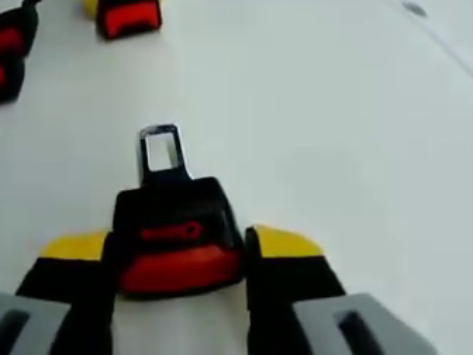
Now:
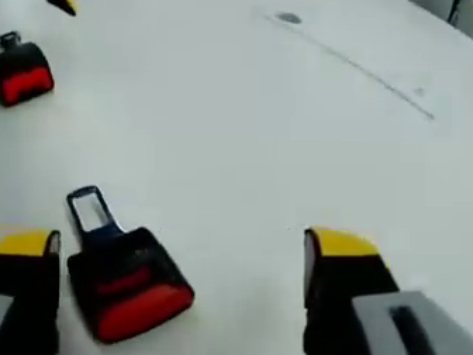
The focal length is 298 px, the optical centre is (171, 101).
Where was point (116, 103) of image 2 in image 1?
[219, 54]
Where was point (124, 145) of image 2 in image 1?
[219, 97]
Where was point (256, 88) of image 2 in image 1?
[369, 69]
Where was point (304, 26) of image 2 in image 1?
[423, 20]
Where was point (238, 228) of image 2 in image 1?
[318, 215]
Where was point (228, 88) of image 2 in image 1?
[340, 62]
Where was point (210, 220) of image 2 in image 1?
[290, 198]
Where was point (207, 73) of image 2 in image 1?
[320, 43]
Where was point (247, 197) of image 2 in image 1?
[336, 183]
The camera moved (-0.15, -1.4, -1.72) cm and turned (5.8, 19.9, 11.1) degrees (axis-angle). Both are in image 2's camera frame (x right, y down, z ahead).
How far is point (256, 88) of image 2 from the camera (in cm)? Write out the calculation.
Same point in image 1: (369, 69)
Lens distortion: too large to triangulate
Estimated depth ≈ 26.4 cm
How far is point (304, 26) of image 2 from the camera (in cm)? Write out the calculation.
Same point in image 1: (423, 20)
Lens distortion: too large to triangulate
Estimated depth ≈ 38.4 cm
